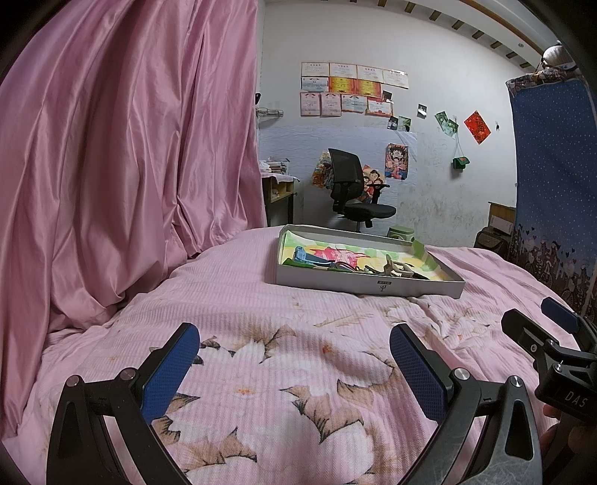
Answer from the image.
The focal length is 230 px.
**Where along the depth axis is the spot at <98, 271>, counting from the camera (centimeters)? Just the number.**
34.9

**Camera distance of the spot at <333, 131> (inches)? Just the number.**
79.0

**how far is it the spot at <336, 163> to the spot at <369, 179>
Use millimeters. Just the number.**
486

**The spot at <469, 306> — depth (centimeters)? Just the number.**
31.0

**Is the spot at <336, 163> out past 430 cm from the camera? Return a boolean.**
False

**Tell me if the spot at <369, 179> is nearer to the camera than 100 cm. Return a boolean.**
False

